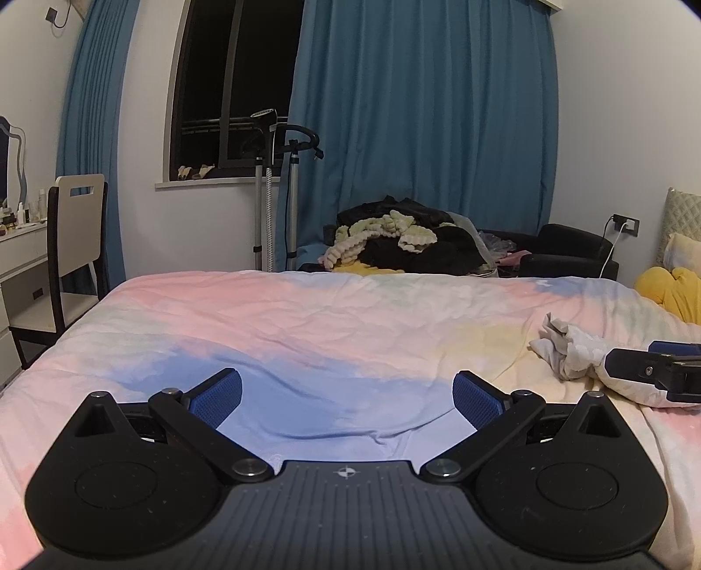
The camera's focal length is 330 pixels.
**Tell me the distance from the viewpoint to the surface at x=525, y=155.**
Close to 1.71 metres.

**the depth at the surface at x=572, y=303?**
Depth: 0.66 metres.

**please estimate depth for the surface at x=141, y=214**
Roughly 1.55 metres.

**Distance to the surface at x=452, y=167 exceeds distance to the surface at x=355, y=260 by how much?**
Around 0.24 metres deeper.

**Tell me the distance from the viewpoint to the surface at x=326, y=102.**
Around 1.45 metres.

